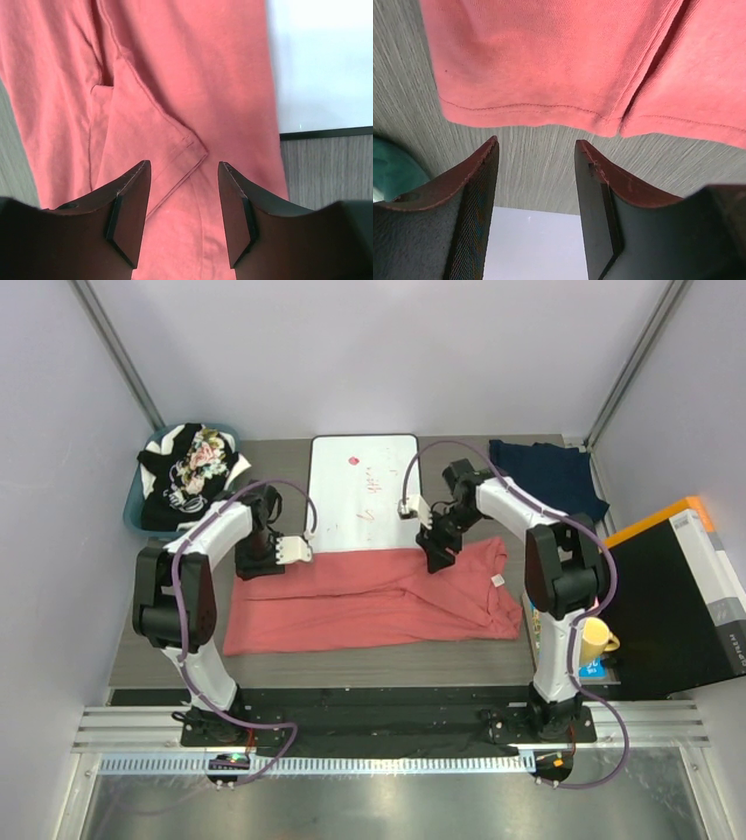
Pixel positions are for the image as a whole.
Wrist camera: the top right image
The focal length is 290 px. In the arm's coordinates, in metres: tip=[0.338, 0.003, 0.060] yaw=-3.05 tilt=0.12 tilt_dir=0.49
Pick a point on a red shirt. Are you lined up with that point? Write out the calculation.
Red shirt: pixel (566, 24)
Going straight down, the gripper lands at: (547, 77)
Gap right in the picture ≈ 0.009 m
Gap up in the picture ≈ 0.041 m
Picture right, in the arm's axes = (cos(yaw), sin(yaw)) = (cos(-3.05), sin(-3.05)) = (-0.996, -0.091)
Picture up, in the arm's axes = (-sin(yaw), cos(yaw)) = (0.091, -0.996)
Move = gap right * picture right + gap up * picture up = 0.009 * (-0.996, -0.091) + 0.041 * (0.091, -0.996) = (-0.005, -0.042) m
Goal = tip + move = (0.338, 0.003) + (-0.005, -0.042) = (0.333, -0.039) m
Length of the move = sqrt((-0.005)^2 + (-0.042)^2) = 0.042 m
Lined up (within 0.02 m)? 0.042 >= 0.02, so no
